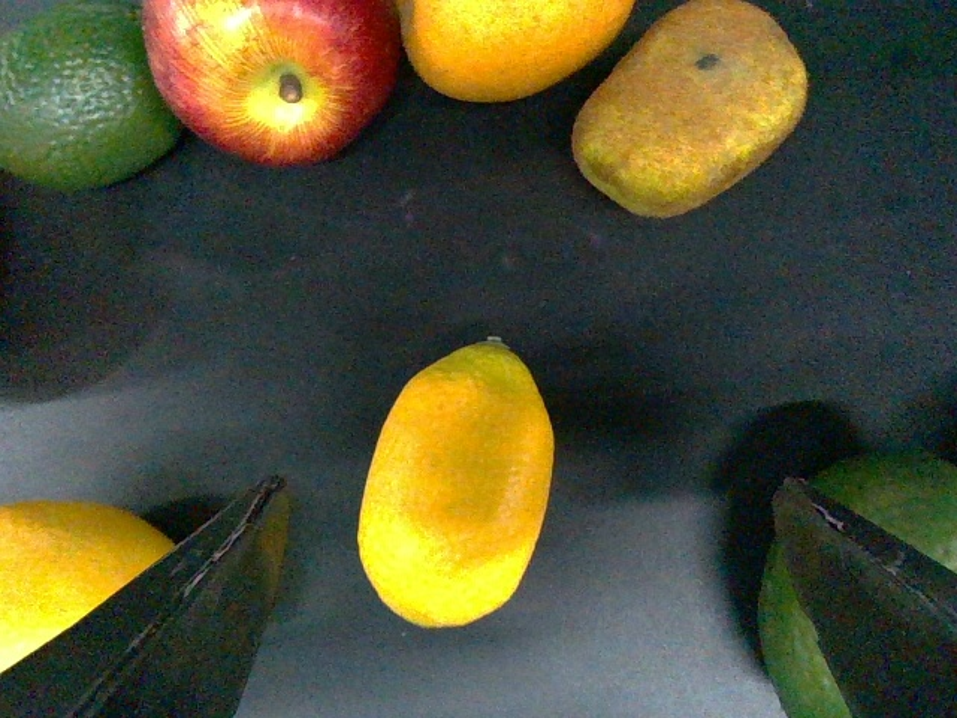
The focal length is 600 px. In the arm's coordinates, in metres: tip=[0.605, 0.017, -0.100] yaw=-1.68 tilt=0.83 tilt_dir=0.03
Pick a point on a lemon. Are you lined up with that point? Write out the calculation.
Lemon: at (458, 480)
Where the gripper would land, going straight down: (540, 518)
Gap right in the image ≈ -0.021 m
Gap up in the image ≈ 0.009 m
Image right, in the arm's axes = (cos(yaw), sin(yaw)) = (cos(-1.68), sin(-1.68)) = (-0.109, -0.994)
Image up, in the arm's axes = (-sin(yaw), cos(yaw)) = (0.994, -0.109)
Move = gap right × image right + gap up × image up = -0.021 × (-0.109, -0.994) + 0.009 × (0.994, -0.109) = (0.011, 0.020) m
Goal = tip + move = (0.605, 0.017) + (0.011, 0.020) = (0.616, 0.037) m
Distance to move = √(0.011² + 0.020²) = 0.023 m
Lined up (within 0.02 m)? 0.023 ≥ 0.02, so no
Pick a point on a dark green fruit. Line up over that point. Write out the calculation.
Dark green fruit: at (84, 90)
Where the gripper would land, going straight down: (540, 518)
Gap right in the image ≈ -0.150 m
Gap up in the image ≈ 0.137 m
Image right, in the arm's axes = (cos(yaw), sin(yaw)) = (cos(-1.68), sin(-1.68)) = (-0.109, -0.994)
Image up, in the arm's axes = (-sin(yaw), cos(yaw)) = (0.994, -0.109)
Move = gap right × image right + gap up × image up = -0.150 × (-0.109, -0.994) + 0.137 × (0.994, -0.109) = (0.153, 0.134) m
Goal = tip + move = (0.605, 0.017) + (0.153, 0.134) = (0.758, 0.151) m
Distance to move = √(0.153² + 0.134²) = 0.203 m
Lined up before the move (within 0.02 m)? 0.203 ≥ 0.02, so no
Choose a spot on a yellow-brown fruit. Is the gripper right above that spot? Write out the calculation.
Yellow-brown fruit: at (687, 103)
Where the gripper would land, going straight down: (540, 518)
Gap right in the image ≈ 0.045 m
Gap up in the image ≈ 0.118 m
Image right, in the arm's axes = (cos(yaw), sin(yaw)) = (cos(-1.68), sin(-1.68)) = (-0.109, -0.994)
Image up, in the arm's axes = (-sin(yaw), cos(yaw)) = (0.994, -0.109)
Move = gap right × image right + gap up × image up = 0.045 × (-0.109, -0.994) + 0.118 × (0.994, -0.109) = (0.112, -0.058) m
Goal = tip + move = (0.605, 0.017) + (0.112, -0.058) = (0.717, -0.041) m
Distance to move = √(0.112² + (-0.058)²) = 0.126 m
Lined up (within 0.02 m)? 0.126 ≥ 0.02, so no
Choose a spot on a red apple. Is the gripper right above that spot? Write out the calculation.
Red apple: at (272, 75)
Where the gripper would land, going straight down: (540, 518)
Gap right in the image ≈ -0.077 m
Gap up in the image ≈ 0.127 m
Image right, in the arm's axes = (cos(yaw), sin(yaw)) = (cos(-1.68), sin(-1.68)) = (-0.109, -0.994)
Image up, in the arm's axes = (-sin(yaw), cos(yaw)) = (0.994, -0.109)
Move = gap right × image right + gap up × image up = -0.077 × (-0.109, -0.994) + 0.127 × (0.994, -0.109) = (0.135, 0.063) m
Goal = tip + move = (0.605, 0.017) + (0.135, 0.063) = (0.740, 0.080) m
Distance to move = √(0.135² + 0.063²) = 0.149 m
Lined up (within 0.02 m)? 0.149 ≥ 0.02, so no
